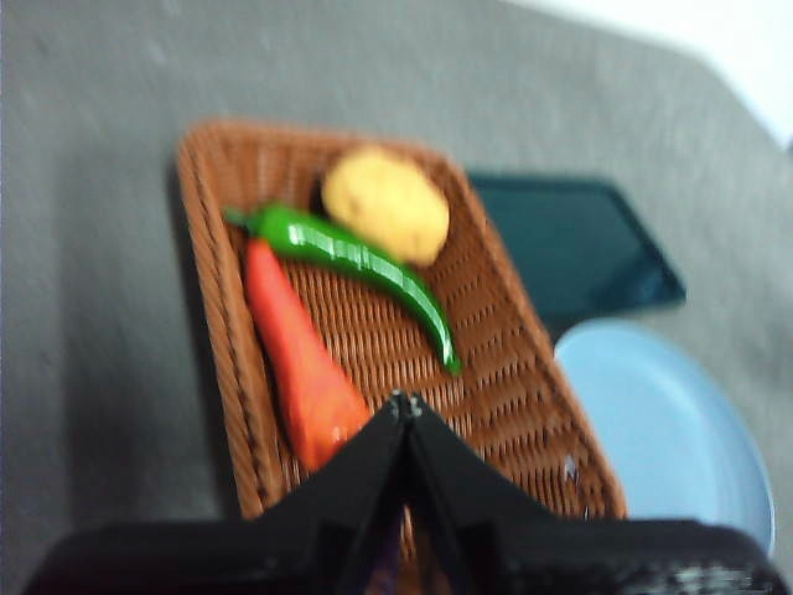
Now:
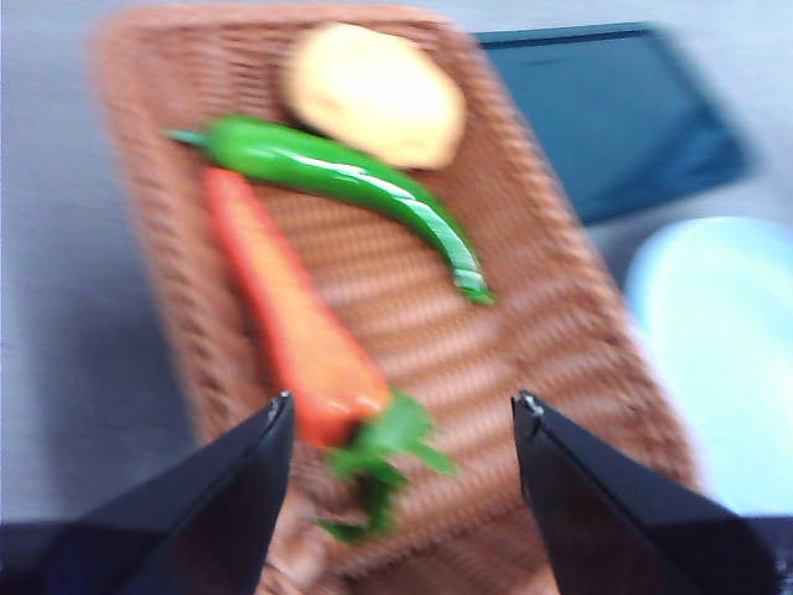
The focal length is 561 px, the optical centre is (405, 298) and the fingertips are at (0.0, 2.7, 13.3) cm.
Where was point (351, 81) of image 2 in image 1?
[371, 192]
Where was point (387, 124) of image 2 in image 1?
[393, 226]
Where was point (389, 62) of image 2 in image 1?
[400, 181]
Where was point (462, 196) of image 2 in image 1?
[444, 287]
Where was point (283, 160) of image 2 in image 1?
[309, 242]
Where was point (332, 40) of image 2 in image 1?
[361, 163]
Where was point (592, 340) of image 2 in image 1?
[544, 408]
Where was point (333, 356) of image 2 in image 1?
[331, 392]
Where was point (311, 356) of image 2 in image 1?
[314, 390]
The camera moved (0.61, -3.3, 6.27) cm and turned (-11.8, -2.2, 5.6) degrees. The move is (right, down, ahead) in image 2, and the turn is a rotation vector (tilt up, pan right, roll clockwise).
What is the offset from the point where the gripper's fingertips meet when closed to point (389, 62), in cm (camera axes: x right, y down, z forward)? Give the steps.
In image 1: (400, 181)
Lens distortion: small, but the parallax is too slight for a reliable depth
Estimated depth ≈ 27.6 cm
Right of the camera = (x - centre x) * depth / focal length = (389 - 405) * 27.6 / 561 = -0.8 cm
Down from the camera = (y - centre y) * depth / focal length = (62 - 298) * 27.6 / 561 = -11.6 cm
Offset = (right, down, depth) - fingertips = (-0.8, -11.6, 27.6) - (0.0, 2.7, 13.3) = (-0.8, -14.3, 14.3) cm
If I closed now, would that point be between the fingertips? no
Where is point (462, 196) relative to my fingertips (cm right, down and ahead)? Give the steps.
In image 1: (444, 287)
Lens distortion: small
Corrected for the turn = (444, 287) rotated by (11.8, 2.2, -5.6) degrees = (460, 164)
Shift in y = 164 - 196 = -32 px
Pixels from centre = 164 - 298 = -134 px
Depth = (focal length * move down - pixels from centre * move ahead) / shift = (561 * (-3.3) - (-134) * 6.27) / (-32) = (-1851.3 - (-840.18)) / (-32) = -1011.12 / (-32) = 31.6 cm
Right of the camera = (x - centre x) * depth / focal length = (462 - 405) * 31.6 / 561 = 3.2 cm
Down from the camera = (y - centre y) * depth / focal length = (196 - 298) * 31.6 / 561 = -5.7 cm
Offset = (right, down, depth) - fingertips = (3.2, -5.7, 31.6) - (0.0, 2.7, 13.3) = (3.2, -8.4, 18.3) cm
If I closed now, would that point be between the fingertips? no
